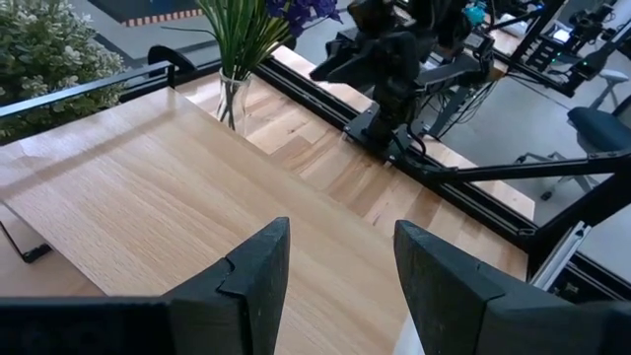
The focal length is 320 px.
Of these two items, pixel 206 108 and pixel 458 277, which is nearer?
pixel 458 277

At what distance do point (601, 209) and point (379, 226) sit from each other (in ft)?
1.143

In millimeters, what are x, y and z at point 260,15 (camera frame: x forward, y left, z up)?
(413, 74, 215)

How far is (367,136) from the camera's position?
0.662 metres

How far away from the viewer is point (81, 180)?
0.268 metres

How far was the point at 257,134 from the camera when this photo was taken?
0.601 metres

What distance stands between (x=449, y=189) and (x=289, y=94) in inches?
15.76

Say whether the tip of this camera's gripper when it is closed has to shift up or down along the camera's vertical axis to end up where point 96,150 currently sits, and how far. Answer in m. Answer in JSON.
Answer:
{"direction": "up", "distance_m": 0.047}

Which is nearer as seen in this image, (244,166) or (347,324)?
(347,324)

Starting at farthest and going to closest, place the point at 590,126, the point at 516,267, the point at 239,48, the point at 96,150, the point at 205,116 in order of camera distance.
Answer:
the point at 590,126, the point at 516,267, the point at 239,48, the point at 205,116, the point at 96,150

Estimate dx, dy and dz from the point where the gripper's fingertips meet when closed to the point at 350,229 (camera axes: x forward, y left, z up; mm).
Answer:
(211, -23, -30)

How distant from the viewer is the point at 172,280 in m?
0.238

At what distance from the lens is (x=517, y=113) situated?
322.6 cm

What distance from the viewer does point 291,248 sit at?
286 millimetres

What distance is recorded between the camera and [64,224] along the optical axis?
0.240 metres

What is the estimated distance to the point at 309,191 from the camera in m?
0.338

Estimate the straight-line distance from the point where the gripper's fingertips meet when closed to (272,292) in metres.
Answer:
0.037

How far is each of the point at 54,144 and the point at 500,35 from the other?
83.18 inches

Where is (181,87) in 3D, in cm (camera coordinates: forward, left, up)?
(62.9, 26.9, 18.4)

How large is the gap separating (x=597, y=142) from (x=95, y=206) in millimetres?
2943

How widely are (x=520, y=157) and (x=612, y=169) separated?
8.223ft

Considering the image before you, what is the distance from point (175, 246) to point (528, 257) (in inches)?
24.16

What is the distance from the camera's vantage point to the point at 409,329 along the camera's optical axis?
264 millimetres

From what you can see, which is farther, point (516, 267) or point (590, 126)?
point (590, 126)

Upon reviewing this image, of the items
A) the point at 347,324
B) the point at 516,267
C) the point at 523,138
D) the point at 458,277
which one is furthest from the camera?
the point at 523,138

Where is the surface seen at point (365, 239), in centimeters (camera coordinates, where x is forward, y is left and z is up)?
(31.7, -4.7, -5.8)

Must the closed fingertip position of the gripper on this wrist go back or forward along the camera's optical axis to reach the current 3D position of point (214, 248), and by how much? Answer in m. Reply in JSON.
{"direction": "forward", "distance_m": 0.155}
